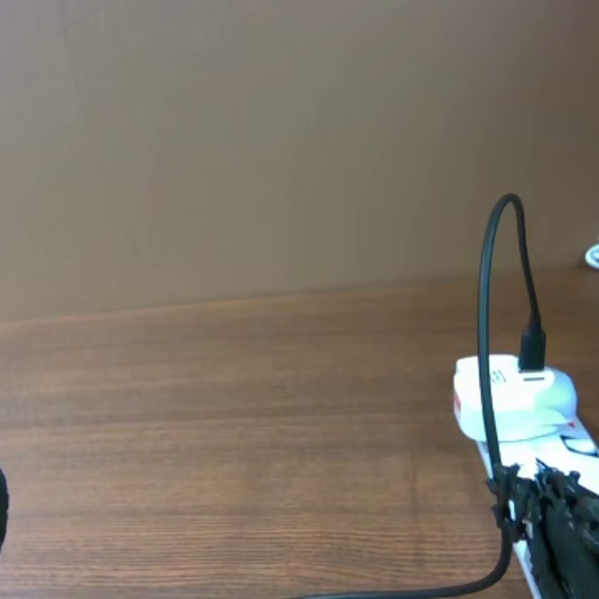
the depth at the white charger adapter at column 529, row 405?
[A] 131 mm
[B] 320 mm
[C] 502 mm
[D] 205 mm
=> [B] 320 mm
